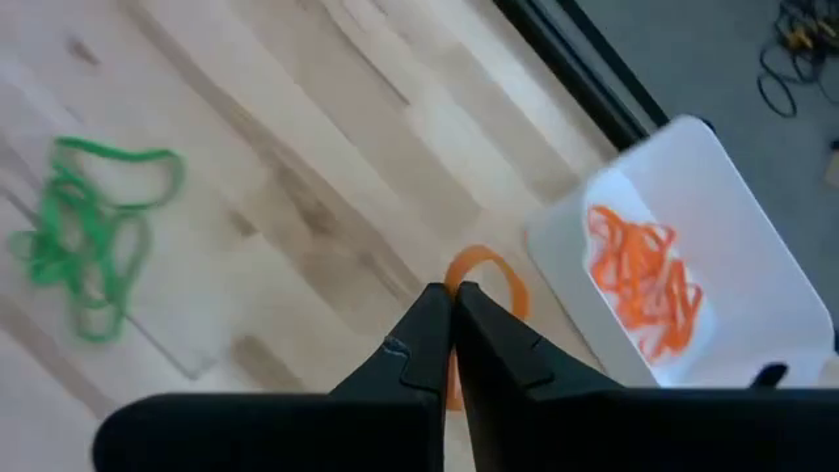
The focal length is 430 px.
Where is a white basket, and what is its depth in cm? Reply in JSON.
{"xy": [671, 184], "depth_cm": 34.3}
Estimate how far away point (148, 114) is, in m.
0.27
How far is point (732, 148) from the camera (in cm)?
163.3
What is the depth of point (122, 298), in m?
0.25
